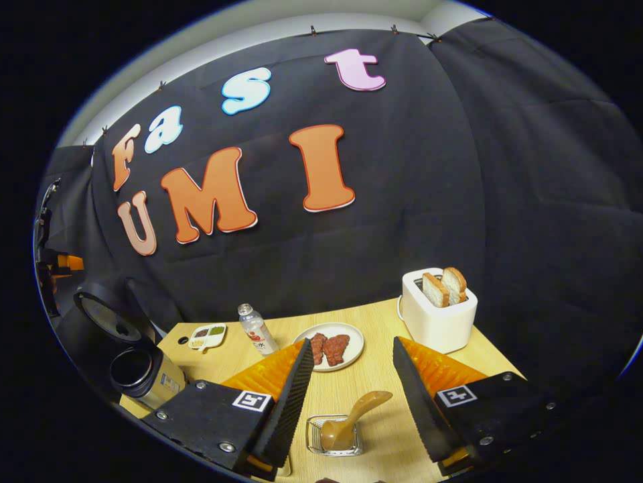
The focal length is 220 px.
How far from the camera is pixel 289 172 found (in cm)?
65.7

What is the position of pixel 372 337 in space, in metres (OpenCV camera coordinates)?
(0.135, 0.301, 0.528)

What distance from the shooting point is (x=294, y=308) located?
786 mm

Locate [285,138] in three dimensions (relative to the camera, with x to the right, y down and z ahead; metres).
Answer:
(-0.126, -0.379, 0.626)

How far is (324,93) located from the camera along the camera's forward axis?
583 mm

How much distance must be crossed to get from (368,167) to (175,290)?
954mm

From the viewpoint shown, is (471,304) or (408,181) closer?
(471,304)

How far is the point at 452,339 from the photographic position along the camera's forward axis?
0.355m

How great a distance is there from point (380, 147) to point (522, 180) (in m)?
0.498

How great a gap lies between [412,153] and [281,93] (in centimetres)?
52.2

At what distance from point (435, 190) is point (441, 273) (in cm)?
35.9

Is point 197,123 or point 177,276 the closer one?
point 197,123

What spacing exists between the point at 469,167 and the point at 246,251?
88.9 centimetres

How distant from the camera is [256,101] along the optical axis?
0.584 m

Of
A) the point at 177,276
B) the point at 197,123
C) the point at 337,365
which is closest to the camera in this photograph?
the point at 337,365

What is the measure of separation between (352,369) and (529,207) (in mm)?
751

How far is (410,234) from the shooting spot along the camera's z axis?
2.294 feet

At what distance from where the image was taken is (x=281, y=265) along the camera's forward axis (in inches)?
29.17

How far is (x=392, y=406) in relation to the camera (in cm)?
28.4

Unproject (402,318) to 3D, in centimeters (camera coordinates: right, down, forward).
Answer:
(23.2, 25.5, 56.0)

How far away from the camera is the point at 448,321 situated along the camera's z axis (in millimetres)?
341

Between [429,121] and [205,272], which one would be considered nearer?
[429,121]

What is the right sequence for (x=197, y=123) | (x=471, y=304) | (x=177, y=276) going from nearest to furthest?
(x=471, y=304), (x=197, y=123), (x=177, y=276)
